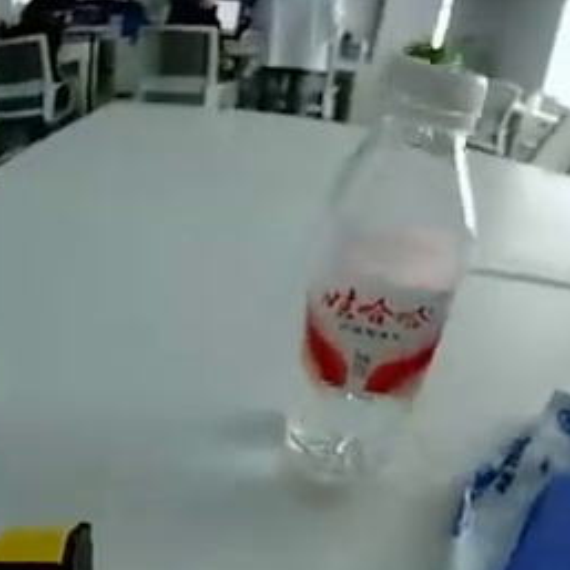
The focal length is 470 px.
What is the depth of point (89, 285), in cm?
30.0
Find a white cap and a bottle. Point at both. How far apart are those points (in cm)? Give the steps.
White cap: at (429, 92), depth ≈ 12.1 cm
Bottle: at (400, 229), depth ≈ 13.8 cm
Offset in the image plane ≈ 3.8 cm
Depth offset = 13.8 − 12.1 = 1.7 cm
Total distance = √(offset in the image plane² + depth offset²) = √(3.8² + 1.7²) = 4.2 cm
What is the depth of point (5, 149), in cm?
233.7
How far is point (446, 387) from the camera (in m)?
0.280
